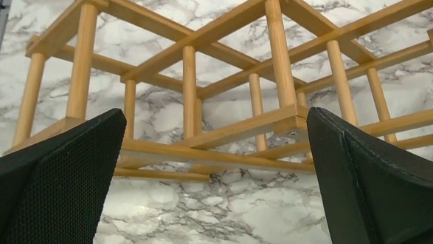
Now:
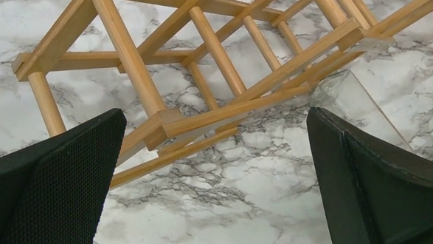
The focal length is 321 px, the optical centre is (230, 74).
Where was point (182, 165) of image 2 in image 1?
[188, 199]
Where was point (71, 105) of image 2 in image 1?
hidden
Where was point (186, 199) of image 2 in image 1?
[193, 234]
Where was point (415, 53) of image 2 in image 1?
[425, 75]
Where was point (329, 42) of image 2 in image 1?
moved
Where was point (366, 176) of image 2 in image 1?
on the gripper
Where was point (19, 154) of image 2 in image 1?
on the gripper
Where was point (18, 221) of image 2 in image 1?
on the gripper
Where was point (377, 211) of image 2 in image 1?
on the gripper
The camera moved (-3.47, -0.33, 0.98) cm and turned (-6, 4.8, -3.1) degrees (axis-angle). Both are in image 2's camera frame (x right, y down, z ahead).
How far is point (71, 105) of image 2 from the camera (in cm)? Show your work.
In image 1: hidden, so can't triangulate
Depth: about 41.7 cm
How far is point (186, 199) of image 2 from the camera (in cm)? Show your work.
In image 1: (193, 234)
Lens distortion: small
Corrected for the turn = (193, 234) rotated by (6, -4.8, 3.1) degrees = (160, 193)
Parallax in x = 160 - 186 = -26 px
Pixels from centre = 160 - 230 = -70 px
Depth = (focal length * move right - pixels from centre * move ahead) / parallax = (321 * (-3.47) - (-70) * 0.98) / (-26) = (-1113.87 - (-68.6)) / (-26) = -1045.27 / (-26) = 40.2 cm
